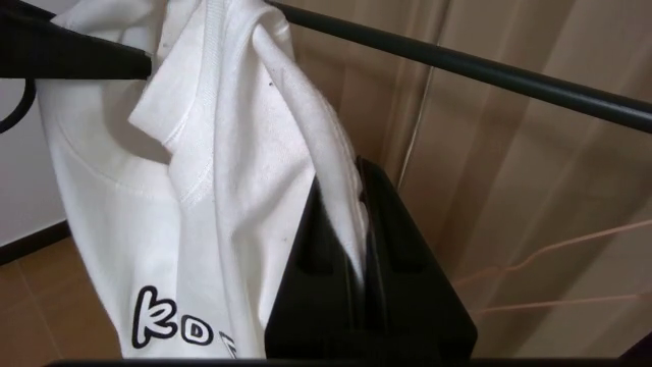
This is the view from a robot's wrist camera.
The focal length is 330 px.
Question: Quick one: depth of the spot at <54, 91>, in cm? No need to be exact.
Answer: 19 cm.

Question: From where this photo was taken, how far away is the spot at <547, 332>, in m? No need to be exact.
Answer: 0.72 m.

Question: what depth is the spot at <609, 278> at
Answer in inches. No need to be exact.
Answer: 23 in.

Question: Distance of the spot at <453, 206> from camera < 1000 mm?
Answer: Yes.

